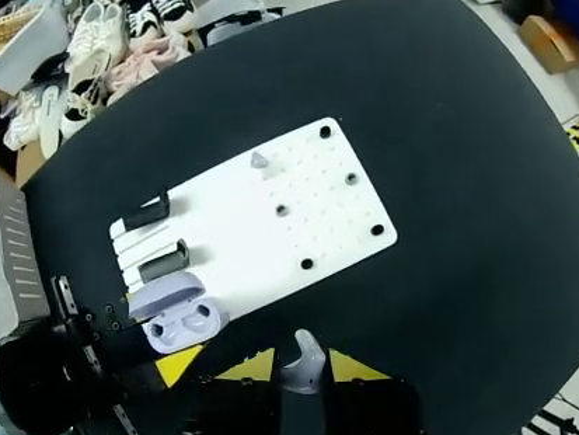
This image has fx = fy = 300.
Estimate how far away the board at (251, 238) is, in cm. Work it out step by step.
Physical span ~ 15.8 cm
Endpoints: (217, 166), (280, 298)
Apparent span = sqrt((280 - 217)**2 + (298 - 166)**2) = 146 px
Depth = focal length * physical span / apparent span = 300 * 15.8 / 146 = 32.5 cm
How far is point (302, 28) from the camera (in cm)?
34.5
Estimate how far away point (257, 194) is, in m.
0.308
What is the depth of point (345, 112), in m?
0.327
